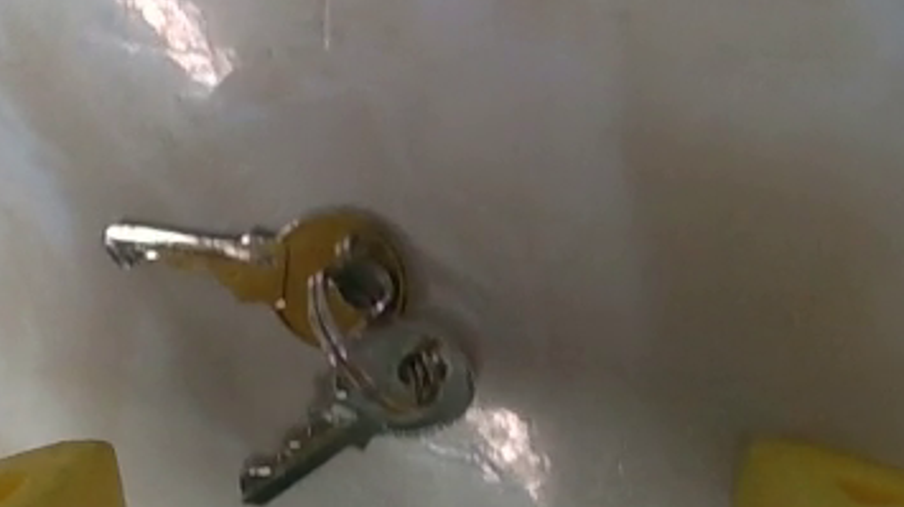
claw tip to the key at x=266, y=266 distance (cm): 2.6
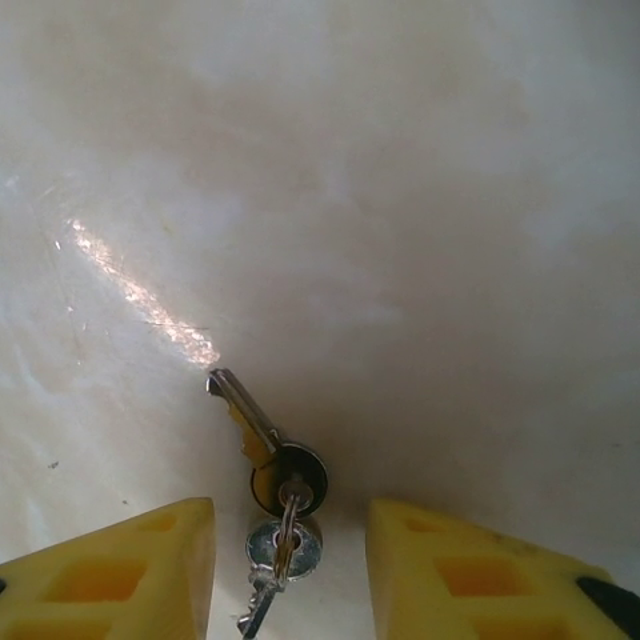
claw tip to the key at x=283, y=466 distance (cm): 1.0
